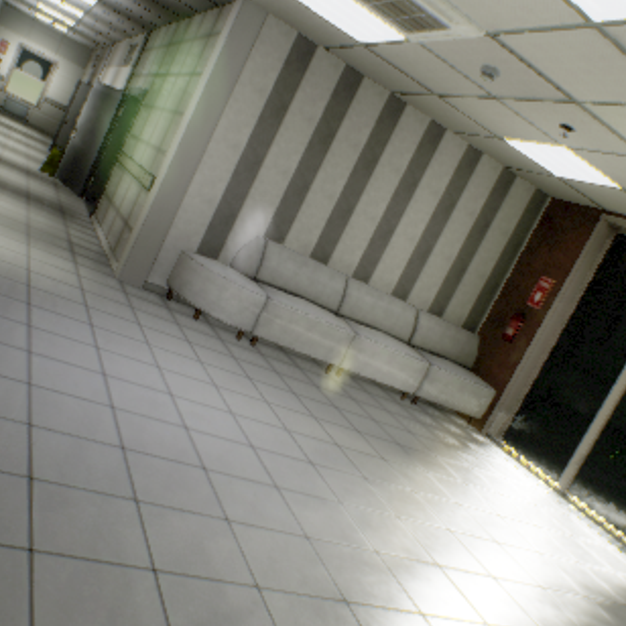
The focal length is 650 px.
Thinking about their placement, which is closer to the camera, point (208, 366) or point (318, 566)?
point (318, 566)

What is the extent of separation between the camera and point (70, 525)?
267 centimetres

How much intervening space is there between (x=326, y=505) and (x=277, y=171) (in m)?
4.49

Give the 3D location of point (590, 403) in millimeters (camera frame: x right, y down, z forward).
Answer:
(3293, 1081, 7799)

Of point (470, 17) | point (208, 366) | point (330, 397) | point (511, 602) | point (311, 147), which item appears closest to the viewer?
point (511, 602)

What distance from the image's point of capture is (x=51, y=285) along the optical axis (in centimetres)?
577

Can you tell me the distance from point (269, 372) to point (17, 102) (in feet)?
64.9

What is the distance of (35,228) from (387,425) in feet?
15.4

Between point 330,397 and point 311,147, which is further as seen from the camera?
point 311,147

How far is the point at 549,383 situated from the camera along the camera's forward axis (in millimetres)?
8380

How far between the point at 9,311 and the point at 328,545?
111 inches

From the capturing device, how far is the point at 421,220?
27.9 ft

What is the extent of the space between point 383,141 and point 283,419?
411 centimetres

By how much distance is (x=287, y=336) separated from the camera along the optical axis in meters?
7.27

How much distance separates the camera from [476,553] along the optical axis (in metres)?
4.55

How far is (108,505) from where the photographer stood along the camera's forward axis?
2947 millimetres

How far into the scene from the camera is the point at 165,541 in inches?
114

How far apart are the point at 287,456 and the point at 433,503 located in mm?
1348

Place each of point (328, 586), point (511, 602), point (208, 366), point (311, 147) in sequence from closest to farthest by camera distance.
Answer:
point (328, 586)
point (511, 602)
point (208, 366)
point (311, 147)

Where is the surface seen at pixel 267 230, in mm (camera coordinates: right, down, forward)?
(-549, -974, 7730)

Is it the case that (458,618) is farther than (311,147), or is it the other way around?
(311,147)

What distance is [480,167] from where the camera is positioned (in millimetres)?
8601

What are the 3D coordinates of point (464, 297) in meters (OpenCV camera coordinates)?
(2.12, -0.21, 9.19)
